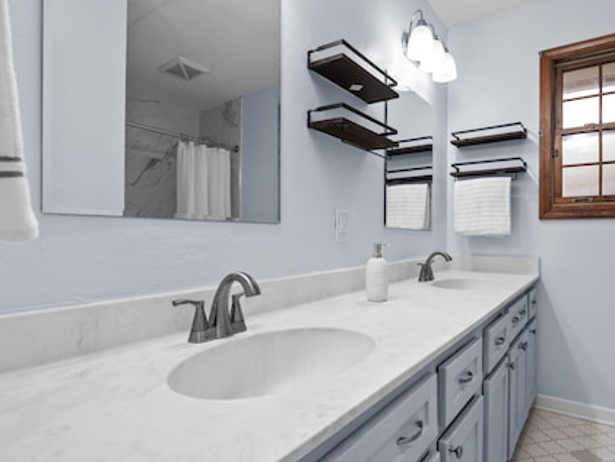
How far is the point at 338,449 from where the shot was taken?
53cm

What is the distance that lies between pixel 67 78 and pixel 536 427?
2470mm

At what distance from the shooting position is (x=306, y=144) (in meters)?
1.40

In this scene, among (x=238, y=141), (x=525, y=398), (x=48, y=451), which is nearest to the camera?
(x=48, y=451)

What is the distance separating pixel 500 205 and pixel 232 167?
5.60 ft

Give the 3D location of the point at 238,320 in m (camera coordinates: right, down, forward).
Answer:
(-0.16, 0.22, 0.96)

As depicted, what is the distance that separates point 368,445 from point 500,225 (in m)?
1.92

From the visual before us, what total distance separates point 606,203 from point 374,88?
1498 millimetres

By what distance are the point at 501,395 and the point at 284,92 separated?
132cm

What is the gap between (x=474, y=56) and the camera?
243 cm

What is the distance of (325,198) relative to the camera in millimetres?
1491

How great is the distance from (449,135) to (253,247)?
6.21ft

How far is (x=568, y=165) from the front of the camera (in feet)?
6.83

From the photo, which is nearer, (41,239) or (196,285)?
(41,239)

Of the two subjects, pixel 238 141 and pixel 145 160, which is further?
pixel 238 141

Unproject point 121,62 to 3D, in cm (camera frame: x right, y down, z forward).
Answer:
(-41, -38, 91)

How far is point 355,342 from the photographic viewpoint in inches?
36.3

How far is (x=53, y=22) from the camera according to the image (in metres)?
0.81

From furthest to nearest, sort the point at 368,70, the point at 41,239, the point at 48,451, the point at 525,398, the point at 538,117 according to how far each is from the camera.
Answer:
the point at 538,117
the point at 525,398
the point at 368,70
the point at 41,239
the point at 48,451

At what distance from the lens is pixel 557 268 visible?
209 centimetres

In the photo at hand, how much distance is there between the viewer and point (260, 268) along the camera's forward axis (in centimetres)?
121

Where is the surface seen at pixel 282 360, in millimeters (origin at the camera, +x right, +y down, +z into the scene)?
(-57, 330, 970)

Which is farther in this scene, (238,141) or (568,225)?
(568,225)
